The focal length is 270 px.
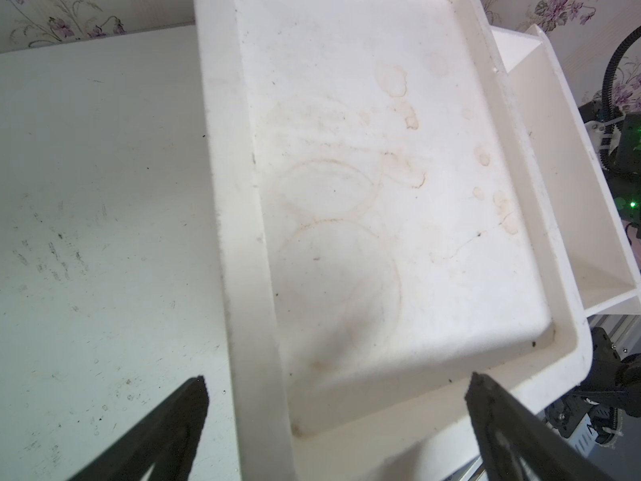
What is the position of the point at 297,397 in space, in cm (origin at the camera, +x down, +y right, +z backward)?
(6.0, -0.9, -11.2)

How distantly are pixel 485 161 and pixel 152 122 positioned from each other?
400 millimetres

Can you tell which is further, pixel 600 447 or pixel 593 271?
pixel 600 447

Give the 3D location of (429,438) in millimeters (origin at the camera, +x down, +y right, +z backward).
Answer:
(69, 41, -98)

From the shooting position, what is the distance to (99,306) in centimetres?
31.5

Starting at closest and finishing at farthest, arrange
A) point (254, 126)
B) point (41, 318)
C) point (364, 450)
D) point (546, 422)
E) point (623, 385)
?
1. point (364, 450)
2. point (254, 126)
3. point (41, 318)
4. point (623, 385)
5. point (546, 422)

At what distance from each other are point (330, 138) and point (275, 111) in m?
0.03

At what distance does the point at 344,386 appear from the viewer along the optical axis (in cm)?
11.8

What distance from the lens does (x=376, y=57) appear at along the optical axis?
0.524 feet

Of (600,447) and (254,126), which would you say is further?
(600,447)

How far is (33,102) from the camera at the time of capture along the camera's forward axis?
1.139ft

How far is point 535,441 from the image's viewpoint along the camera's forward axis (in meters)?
0.06

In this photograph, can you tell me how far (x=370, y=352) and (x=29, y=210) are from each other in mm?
404

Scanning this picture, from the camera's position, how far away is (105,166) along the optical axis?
349 mm

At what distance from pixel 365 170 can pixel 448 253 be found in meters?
0.06

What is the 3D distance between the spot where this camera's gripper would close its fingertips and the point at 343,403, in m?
0.03

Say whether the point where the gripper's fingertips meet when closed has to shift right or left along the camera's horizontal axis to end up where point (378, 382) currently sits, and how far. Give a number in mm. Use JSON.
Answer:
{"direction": "right", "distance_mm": 19}

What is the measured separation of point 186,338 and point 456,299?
0.30 meters

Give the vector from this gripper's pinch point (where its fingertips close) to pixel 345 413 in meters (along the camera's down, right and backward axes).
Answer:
(0.020, 0.004, -0.020)

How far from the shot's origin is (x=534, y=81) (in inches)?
10.20

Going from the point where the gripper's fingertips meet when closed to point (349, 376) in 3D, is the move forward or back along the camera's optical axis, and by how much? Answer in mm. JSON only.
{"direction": "forward", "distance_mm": 24}

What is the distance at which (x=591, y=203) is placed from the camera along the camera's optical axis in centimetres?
23.4

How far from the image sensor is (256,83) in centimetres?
13.3

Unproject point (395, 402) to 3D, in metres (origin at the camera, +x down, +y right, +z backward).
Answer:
(0.069, 0.035, -0.122)

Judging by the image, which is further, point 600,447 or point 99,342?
point 600,447

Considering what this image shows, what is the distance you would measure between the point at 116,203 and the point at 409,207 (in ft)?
1.16

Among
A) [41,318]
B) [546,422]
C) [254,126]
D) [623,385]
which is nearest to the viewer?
[254,126]
